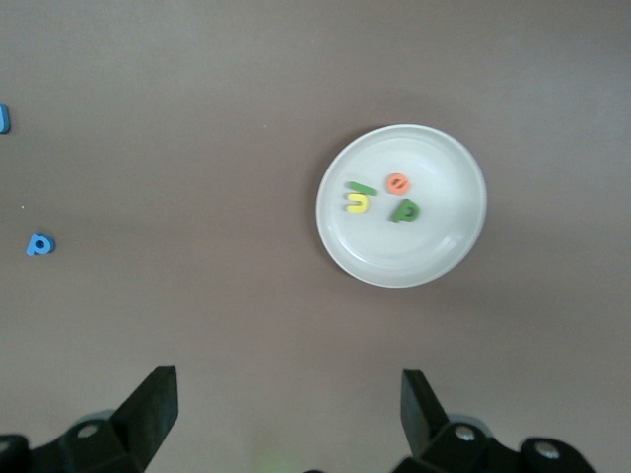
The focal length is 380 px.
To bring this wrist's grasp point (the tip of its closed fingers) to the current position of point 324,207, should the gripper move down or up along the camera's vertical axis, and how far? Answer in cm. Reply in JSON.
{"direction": "up", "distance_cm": 9.6}

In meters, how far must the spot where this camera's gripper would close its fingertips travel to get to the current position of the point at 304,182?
0.33

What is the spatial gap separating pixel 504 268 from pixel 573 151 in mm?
162

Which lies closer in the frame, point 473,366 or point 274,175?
point 274,175

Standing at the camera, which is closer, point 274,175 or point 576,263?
point 274,175

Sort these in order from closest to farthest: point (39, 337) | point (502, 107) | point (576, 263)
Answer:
point (502, 107) < point (576, 263) < point (39, 337)

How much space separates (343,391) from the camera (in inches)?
21.83

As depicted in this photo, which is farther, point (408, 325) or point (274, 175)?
point (408, 325)

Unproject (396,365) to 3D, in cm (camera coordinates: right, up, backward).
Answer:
(11.2, -18.0, -54.0)

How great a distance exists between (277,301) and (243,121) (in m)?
0.23

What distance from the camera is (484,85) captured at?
0.43m

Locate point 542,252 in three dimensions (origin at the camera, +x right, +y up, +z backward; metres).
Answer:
(0.290, -0.019, -0.488)

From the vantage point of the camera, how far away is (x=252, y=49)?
418 mm

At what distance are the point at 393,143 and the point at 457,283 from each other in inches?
8.03

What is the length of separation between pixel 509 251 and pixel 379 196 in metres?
0.19

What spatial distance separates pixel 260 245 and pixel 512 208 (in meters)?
0.32

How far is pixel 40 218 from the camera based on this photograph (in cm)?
47.7

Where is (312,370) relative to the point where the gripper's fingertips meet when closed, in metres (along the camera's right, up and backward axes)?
(0.002, -0.129, -0.381)

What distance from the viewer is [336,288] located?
0.51 m

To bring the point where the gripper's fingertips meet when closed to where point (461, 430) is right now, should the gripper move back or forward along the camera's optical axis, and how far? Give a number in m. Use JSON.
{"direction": "back", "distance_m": 0.060}

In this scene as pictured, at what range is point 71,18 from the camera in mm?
407

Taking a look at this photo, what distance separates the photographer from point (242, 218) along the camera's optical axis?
47.8 centimetres

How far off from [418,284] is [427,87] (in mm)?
234

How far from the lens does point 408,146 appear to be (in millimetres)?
445

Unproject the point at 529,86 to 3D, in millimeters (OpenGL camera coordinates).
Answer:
(240, 172, -428)

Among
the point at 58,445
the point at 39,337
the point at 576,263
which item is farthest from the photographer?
the point at 39,337

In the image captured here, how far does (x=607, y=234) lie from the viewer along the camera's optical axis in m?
0.48
